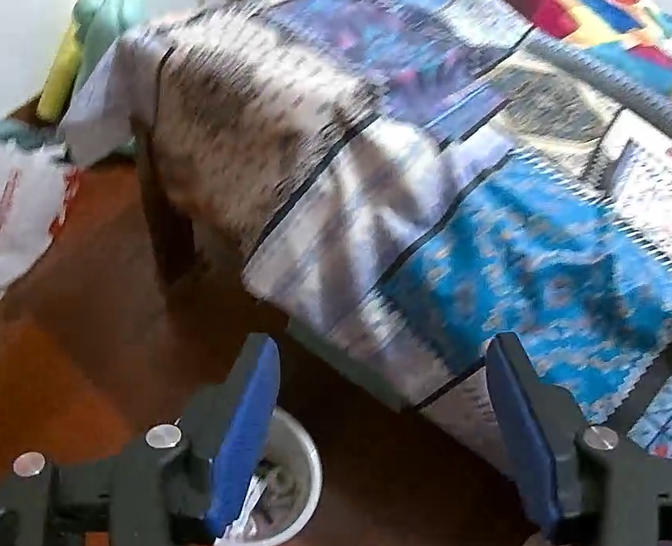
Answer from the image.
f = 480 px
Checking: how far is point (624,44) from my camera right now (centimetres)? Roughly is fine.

Approximately 68 cm.

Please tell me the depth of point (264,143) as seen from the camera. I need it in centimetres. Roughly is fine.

Estimated at 41 cm.

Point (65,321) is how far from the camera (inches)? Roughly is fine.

Looks like 29 in.

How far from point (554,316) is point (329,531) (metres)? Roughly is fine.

Around 0.47 m.

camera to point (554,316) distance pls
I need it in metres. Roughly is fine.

0.40 m or so.

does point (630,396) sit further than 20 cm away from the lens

Yes

